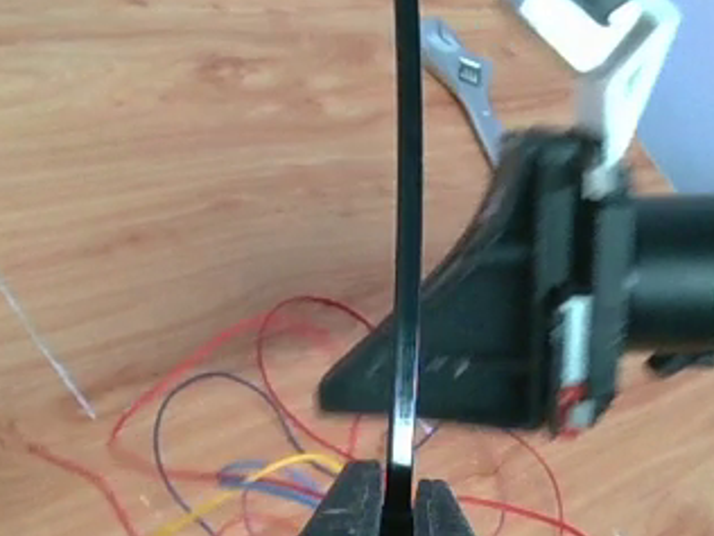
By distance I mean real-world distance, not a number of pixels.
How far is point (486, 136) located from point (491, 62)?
10.5 cm

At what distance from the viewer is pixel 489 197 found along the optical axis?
0.301 metres

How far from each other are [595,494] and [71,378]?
0.304 m

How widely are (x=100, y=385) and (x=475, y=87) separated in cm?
39.2

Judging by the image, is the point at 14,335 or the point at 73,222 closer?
the point at 14,335

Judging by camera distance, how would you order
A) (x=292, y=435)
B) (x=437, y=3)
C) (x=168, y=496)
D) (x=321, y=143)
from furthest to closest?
(x=437, y=3) > (x=321, y=143) > (x=292, y=435) > (x=168, y=496)

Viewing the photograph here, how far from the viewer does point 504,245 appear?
29.1 centimetres

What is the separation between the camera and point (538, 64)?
2.533 feet

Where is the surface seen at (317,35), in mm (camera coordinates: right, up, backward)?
(-27, 163, -652)

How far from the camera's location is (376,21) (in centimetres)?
69.5

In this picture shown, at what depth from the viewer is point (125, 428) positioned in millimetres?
408

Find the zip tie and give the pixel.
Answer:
(407,170)

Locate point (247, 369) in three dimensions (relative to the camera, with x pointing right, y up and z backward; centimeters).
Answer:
(-5.6, -5.3, -45.7)

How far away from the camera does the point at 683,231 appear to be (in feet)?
0.933

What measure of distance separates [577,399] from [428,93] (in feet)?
1.397

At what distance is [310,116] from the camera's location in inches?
23.51

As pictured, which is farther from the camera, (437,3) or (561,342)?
(437,3)

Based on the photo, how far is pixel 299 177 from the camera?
0.558m
